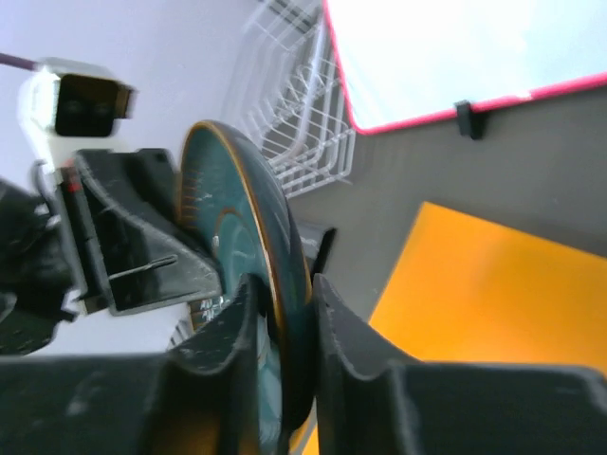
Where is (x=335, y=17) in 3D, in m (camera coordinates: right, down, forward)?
(0.039, -0.264, 0.455)

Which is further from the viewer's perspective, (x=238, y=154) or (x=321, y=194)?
(x=321, y=194)

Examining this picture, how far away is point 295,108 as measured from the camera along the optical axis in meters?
0.694

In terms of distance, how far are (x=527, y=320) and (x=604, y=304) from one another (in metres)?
0.048

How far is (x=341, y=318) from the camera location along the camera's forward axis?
97 mm

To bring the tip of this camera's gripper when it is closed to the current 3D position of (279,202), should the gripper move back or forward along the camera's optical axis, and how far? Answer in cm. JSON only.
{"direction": "back", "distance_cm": 3.5}

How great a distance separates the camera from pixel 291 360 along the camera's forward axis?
0.101 metres

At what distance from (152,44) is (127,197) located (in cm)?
61.7

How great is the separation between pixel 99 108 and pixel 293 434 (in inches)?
9.30

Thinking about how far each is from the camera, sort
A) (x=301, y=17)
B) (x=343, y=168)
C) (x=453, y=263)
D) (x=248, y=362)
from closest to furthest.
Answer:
(x=248, y=362), (x=453, y=263), (x=343, y=168), (x=301, y=17)

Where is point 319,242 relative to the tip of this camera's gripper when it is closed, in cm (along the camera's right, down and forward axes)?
(2.4, -0.5, 33.6)

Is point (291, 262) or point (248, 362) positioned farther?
point (291, 262)

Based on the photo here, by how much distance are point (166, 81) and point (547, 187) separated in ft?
2.234

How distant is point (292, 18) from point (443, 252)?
0.679 meters

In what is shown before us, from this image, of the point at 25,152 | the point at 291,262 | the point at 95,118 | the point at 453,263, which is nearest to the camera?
the point at 291,262

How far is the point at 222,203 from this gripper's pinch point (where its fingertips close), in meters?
0.056

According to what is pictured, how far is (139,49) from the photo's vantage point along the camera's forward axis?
0.686 m

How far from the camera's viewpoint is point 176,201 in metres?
0.212

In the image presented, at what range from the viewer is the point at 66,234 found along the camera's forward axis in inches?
8.57

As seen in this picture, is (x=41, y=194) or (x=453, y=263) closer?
(x=41, y=194)

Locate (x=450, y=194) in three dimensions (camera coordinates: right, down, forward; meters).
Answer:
(0.146, -0.035, 0.365)

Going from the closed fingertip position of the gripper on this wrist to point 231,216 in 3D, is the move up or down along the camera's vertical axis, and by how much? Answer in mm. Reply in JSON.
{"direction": "up", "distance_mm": 27}

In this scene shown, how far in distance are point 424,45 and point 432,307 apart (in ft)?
0.836

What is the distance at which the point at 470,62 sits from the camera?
0.331m

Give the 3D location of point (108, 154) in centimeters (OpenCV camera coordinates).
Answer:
(-11.7, -4.6, 22.2)

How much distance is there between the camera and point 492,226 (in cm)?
31.2

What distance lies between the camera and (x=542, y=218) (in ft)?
0.956
